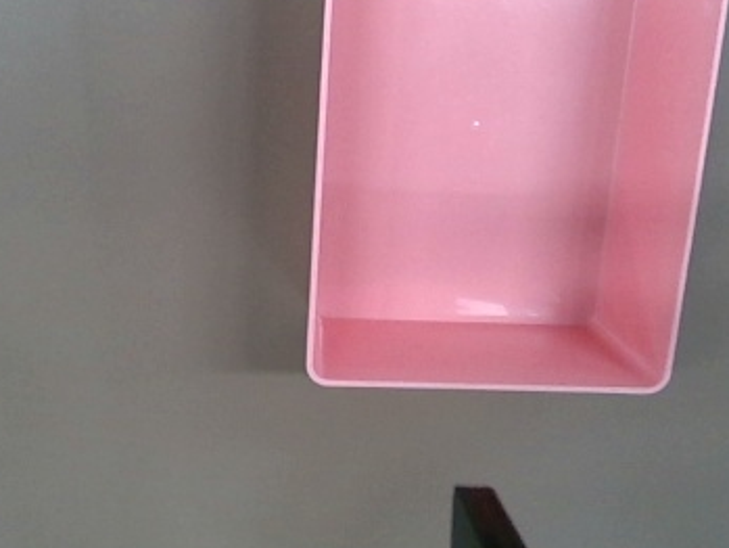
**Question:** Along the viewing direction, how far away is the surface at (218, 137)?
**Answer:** about 22.7 inches

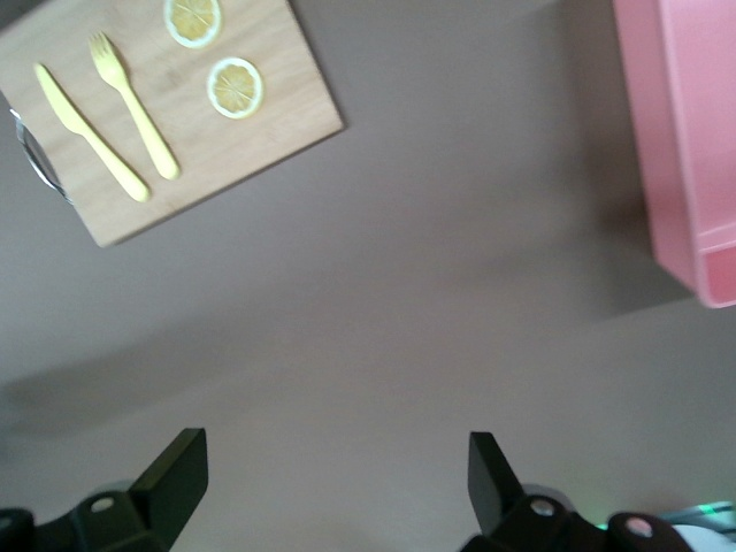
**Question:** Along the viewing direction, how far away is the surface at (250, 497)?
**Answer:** about 25.5 inches

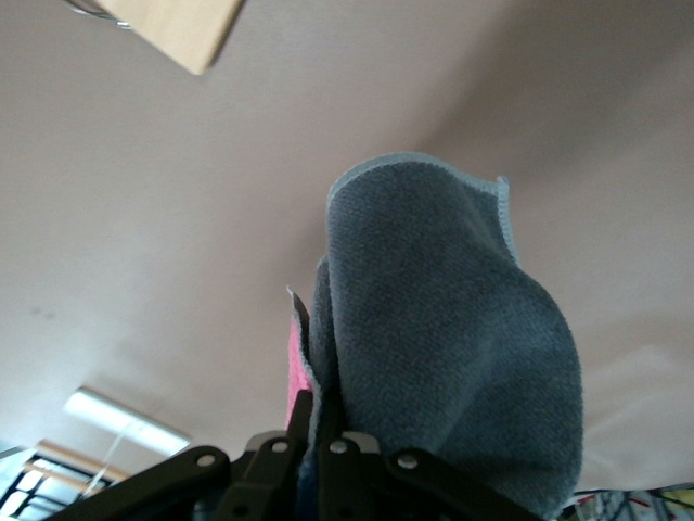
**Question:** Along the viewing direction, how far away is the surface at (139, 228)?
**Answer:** about 18.8 inches

